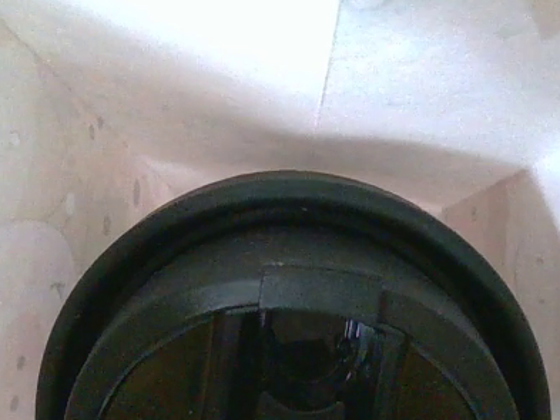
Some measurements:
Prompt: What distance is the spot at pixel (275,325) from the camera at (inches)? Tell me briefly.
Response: 3.0 inches, roughly.

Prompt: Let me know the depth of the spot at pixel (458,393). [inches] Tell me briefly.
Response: I'd estimate 3.0 inches.

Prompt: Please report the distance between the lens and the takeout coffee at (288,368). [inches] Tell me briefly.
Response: Roughly 3.1 inches.

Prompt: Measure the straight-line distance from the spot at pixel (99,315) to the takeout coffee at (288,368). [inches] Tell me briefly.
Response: Best guess: 1.4 inches.

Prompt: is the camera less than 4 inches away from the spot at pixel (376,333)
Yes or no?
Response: Yes.

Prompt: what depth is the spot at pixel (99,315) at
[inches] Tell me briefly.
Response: That's 3.6 inches.

